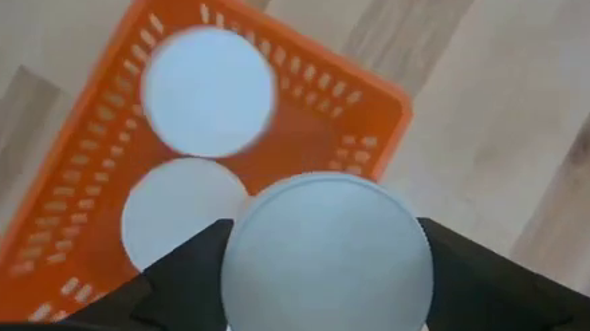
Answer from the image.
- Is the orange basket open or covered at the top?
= Open
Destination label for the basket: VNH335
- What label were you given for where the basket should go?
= The basket should go to the place labelled VNH335.
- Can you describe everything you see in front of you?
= I see an orange plastic basket with slotted sides resting on a light wood-look surface. Two round white objects are inside it. Closer to me, a pale round object sits between the dark jaws of my gripper.
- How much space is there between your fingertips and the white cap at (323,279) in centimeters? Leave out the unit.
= 1.9
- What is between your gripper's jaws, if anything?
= A pale, round-topped object
